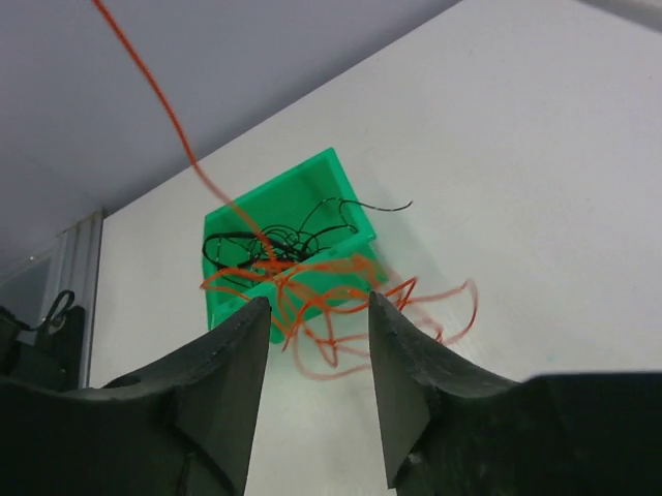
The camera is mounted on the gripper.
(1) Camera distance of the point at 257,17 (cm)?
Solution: 53.0 centimetres.
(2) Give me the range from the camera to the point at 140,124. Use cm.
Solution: 57.9 centimetres.
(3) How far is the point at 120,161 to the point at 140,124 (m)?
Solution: 0.070 metres.
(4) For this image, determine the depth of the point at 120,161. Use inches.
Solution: 24.0 inches.
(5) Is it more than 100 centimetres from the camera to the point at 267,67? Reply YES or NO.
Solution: NO.
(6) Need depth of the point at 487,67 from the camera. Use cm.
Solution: 48.1 centimetres.
